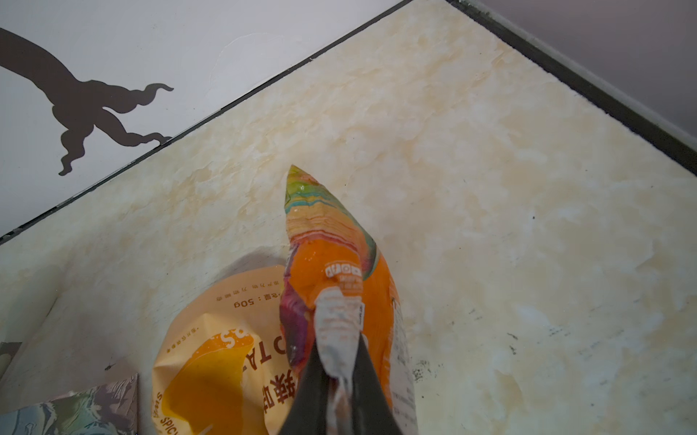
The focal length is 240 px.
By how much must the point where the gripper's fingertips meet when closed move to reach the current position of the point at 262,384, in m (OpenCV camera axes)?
(-0.050, 0.062, 0.070)

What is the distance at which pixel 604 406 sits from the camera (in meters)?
0.153

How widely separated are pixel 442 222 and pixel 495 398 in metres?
0.127

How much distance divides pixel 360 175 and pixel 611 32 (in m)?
0.296

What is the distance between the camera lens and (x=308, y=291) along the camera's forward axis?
0.090m

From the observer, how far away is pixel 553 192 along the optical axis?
0.212 meters

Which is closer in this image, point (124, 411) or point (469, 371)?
point (469, 371)

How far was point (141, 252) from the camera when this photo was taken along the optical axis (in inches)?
12.89

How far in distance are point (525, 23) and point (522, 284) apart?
0.349m

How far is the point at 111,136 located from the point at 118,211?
0.135 m

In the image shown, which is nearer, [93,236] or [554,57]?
[554,57]

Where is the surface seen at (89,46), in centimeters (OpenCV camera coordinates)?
(-33.9, -20.5, 33.3)

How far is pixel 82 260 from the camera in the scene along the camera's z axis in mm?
356

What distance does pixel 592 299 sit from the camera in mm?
176

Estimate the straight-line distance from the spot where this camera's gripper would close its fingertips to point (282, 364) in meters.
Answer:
0.094

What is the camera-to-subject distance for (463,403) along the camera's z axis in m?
0.173

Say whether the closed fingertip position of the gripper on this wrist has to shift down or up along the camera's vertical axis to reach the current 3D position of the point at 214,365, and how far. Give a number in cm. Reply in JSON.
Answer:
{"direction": "down", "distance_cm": 5.7}

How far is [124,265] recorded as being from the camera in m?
0.327

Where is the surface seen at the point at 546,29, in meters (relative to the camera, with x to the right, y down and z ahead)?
(0.269, -0.213, 0.314)

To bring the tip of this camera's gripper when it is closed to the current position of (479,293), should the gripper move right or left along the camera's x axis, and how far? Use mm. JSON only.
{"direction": "right", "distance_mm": 115}

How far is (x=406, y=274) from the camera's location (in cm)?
21.9

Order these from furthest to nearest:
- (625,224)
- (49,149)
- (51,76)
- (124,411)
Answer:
1. (49,149)
2. (51,76)
3. (124,411)
4. (625,224)

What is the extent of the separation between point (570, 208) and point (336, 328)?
0.769 ft

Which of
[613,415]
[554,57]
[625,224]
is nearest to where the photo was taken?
[613,415]

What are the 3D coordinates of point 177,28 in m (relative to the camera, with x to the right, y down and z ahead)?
(-0.231, -0.240, 0.352)

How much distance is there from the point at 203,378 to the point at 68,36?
1.439 feet

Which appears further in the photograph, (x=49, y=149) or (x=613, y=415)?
(x=49, y=149)
